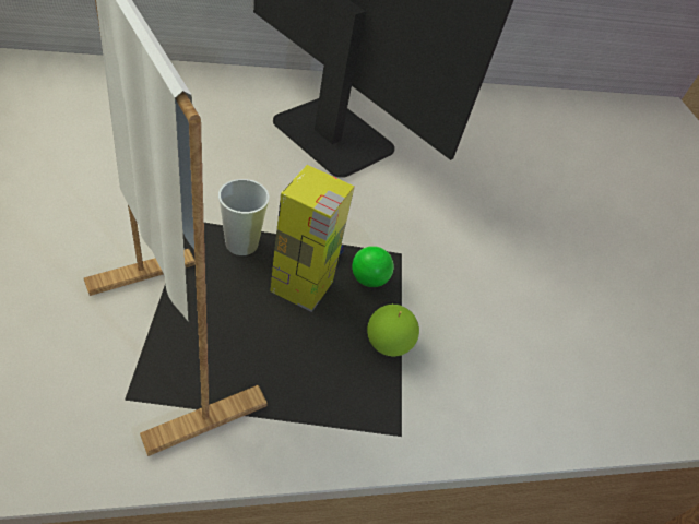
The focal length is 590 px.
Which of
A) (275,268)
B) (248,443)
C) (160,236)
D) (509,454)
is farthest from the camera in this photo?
(275,268)

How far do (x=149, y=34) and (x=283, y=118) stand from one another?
29.58 inches

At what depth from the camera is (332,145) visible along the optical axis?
1.171 metres

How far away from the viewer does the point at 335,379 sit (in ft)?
2.752

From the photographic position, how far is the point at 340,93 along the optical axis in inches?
42.81

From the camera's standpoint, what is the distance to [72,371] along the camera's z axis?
0.781m

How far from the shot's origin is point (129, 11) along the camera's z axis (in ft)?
1.573

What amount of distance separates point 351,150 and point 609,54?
742mm

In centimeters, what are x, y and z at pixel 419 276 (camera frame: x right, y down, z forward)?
(11.9, 2.5, 99.4)

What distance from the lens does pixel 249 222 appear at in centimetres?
89.2

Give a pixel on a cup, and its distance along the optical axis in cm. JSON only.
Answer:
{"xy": [243, 223], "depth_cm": 89.1}

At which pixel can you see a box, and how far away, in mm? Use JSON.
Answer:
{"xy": [309, 236], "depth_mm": 795}

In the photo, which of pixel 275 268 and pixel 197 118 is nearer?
pixel 197 118

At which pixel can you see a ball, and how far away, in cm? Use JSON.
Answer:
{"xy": [372, 266], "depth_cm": 91.3}

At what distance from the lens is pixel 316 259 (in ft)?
2.690

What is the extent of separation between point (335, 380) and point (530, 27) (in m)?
0.975

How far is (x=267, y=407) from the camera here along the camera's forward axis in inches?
31.22

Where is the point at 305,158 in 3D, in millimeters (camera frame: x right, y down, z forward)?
(-86, -201, 1146)

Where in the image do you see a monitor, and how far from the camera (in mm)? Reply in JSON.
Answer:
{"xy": [390, 67], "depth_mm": 1003}

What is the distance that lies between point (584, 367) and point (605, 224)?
368 mm
